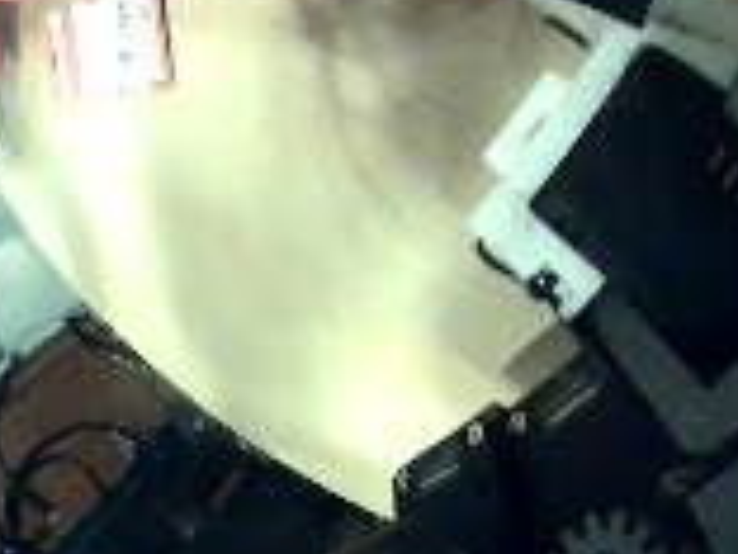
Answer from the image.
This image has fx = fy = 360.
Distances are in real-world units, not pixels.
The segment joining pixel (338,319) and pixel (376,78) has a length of 7.6 cm.
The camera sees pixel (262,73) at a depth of 7.7 cm.
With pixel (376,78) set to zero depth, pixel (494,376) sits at 3.9 cm.
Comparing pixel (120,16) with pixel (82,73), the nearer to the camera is pixel (120,16).
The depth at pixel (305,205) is 9.6 cm.
